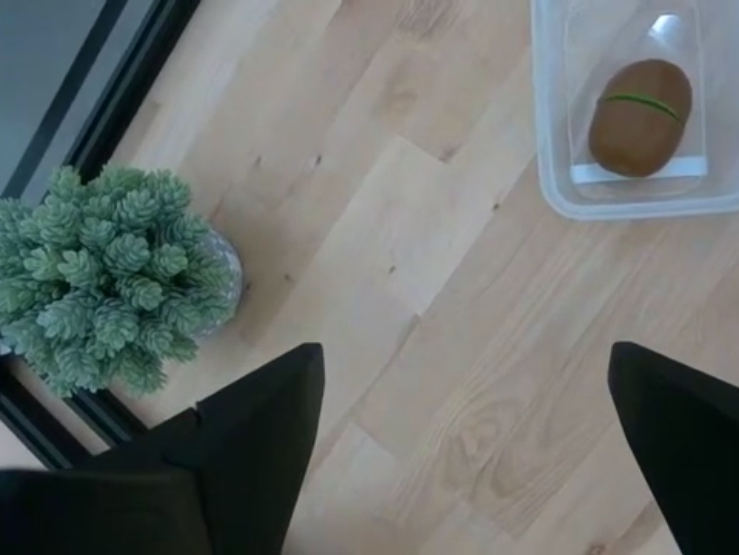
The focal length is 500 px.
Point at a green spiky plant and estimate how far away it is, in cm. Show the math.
Pixel: (105, 284)
Endpoints: (92, 183), (96, 389)
Apparent size = sqrt((96 - 92)**2 + (389 - 183)**2) = 206 px
Actual size ~ 12.6 cm
Distance = focal length * actual size / apparent size = 500 * 12.6 / 206 = 30.6 cm
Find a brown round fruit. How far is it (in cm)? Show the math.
Pixel: (642, 114)
Endpoints: (621, 174), (661, 60)
Apparent size = sqrt((661 - 621)**2 + (174 - 60)**2) = 121 px
Actual size ~ 6.6 cm
Distance = focal length * actual size / apparent size = 500 * 6.6 / 121 = 27.3 cm
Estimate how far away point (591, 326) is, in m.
0.32
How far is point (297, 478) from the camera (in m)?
0.09
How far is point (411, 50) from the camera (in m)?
0.36
